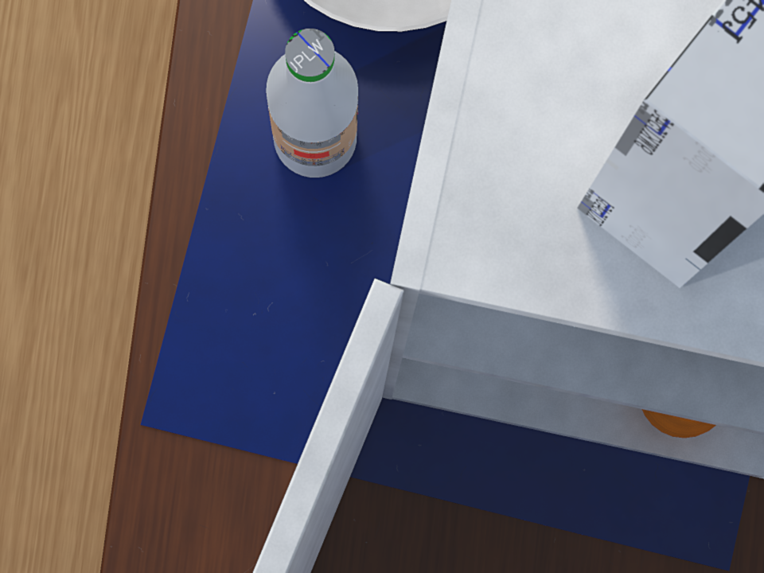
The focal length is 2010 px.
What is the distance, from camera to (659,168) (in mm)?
757

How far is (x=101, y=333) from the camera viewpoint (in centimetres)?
209.3

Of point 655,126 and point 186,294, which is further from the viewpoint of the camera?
point 186,294

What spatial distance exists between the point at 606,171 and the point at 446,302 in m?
0.350

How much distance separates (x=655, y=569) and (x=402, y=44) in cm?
41.7

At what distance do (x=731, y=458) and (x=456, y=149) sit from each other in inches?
22.54

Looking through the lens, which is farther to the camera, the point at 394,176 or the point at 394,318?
the point at 394,176

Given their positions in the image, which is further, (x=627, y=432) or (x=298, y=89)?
(x=627, y=432)

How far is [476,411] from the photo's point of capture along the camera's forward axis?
1404 mm

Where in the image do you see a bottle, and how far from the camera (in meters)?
[313,106], 1.274 meters

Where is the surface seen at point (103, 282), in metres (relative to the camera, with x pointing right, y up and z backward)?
(-0.292, 0.004, -2.101)

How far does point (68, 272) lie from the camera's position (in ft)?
6.895

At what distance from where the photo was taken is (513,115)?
0.905 meters

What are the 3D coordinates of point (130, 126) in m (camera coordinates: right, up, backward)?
(-0.266, 0.170, -2.126)

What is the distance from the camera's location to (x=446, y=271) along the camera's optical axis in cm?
89.4

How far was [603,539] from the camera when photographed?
1.406 m

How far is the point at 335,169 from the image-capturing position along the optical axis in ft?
4.700

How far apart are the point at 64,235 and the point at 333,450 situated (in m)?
1.271
